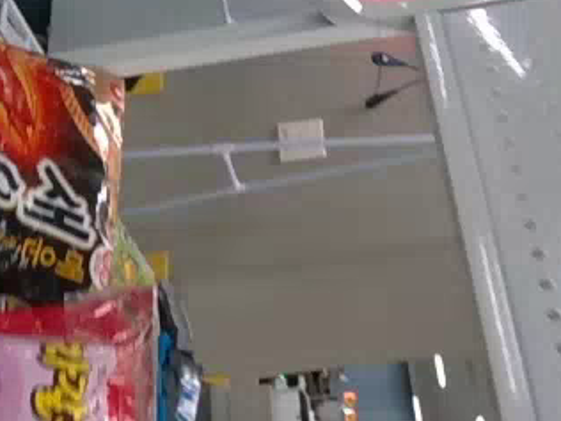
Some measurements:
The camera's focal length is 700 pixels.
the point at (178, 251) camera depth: 1745 mm
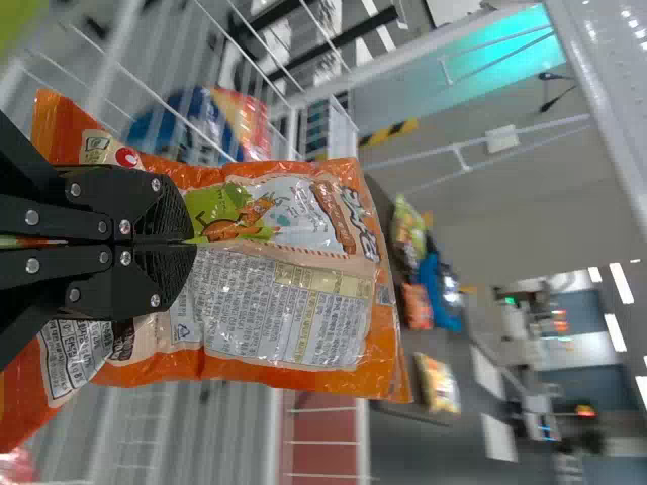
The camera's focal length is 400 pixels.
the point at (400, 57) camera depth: 519 mm
